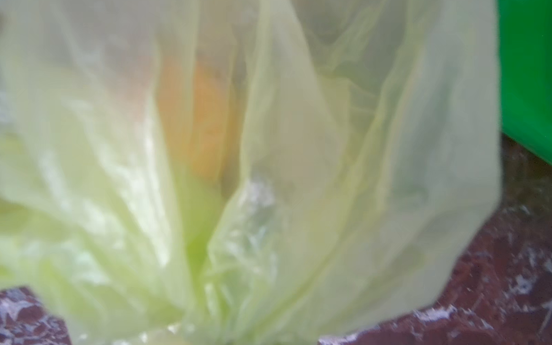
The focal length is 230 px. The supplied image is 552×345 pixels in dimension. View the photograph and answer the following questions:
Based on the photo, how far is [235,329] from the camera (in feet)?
0.234

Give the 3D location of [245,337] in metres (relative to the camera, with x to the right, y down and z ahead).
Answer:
(-0.011, 0.053, 0.082)

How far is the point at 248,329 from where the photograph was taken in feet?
0.285

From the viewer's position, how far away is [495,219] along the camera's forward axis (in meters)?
0.241

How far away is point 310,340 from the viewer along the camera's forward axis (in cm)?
6.9

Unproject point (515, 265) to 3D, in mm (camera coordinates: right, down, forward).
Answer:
(245, 88, 257)

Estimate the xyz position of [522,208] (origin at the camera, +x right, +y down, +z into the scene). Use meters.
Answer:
(0.241, 0.033, 0.245)

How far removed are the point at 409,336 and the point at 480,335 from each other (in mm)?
86

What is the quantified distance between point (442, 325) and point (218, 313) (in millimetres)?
265

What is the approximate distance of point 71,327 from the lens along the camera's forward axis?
0.156m

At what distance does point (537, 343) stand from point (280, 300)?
36.7cm

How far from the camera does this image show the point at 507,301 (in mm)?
266

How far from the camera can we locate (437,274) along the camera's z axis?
237 mm

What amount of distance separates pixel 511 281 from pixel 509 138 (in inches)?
5.64

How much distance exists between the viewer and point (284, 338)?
85 millimetres

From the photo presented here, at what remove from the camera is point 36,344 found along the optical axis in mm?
179
